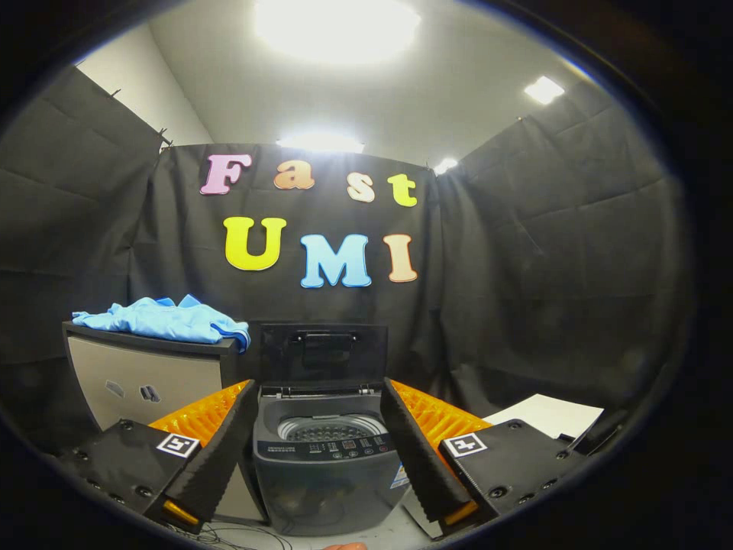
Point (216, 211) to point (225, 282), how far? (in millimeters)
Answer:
432
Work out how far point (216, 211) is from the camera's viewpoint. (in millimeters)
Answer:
1078
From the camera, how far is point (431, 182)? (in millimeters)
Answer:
1598
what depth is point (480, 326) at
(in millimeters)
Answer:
1146
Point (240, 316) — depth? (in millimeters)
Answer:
1031
